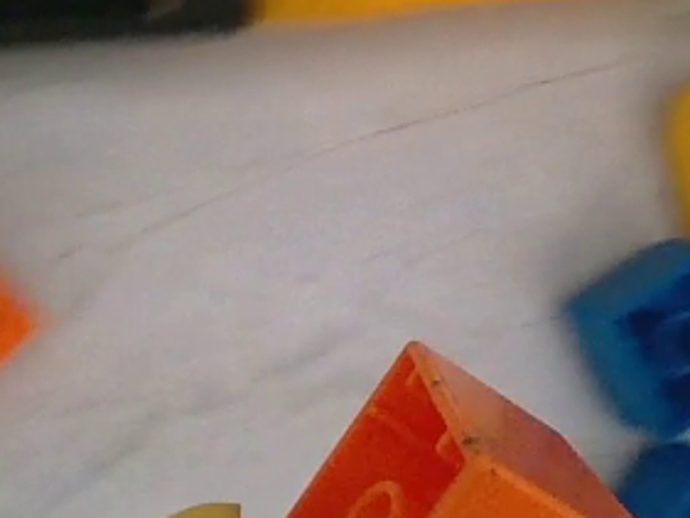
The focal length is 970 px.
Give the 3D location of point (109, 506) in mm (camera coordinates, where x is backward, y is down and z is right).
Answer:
(-190, 48, -46)

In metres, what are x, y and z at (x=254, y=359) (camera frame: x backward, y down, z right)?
(-0.197, 0.020, -0.018)

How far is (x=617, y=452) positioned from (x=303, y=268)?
88 mm

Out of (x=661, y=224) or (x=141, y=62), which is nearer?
(x=141, y=62)

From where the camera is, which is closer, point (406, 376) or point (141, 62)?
point (406, 376)

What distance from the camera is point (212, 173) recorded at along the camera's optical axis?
0.192 meters

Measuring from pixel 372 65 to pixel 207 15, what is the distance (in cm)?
5.4

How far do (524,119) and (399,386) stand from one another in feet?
0.441

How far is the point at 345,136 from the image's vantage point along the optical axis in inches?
7.90

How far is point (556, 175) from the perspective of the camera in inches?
8.57

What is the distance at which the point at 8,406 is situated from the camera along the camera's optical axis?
18.2 centimetres

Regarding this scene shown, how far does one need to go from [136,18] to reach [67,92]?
35 mm

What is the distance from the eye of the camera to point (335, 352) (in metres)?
0.203

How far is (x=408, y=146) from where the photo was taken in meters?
0.206

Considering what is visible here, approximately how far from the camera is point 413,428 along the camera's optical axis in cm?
8.6

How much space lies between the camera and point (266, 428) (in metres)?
0.199

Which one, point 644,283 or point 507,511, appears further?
point 644,283
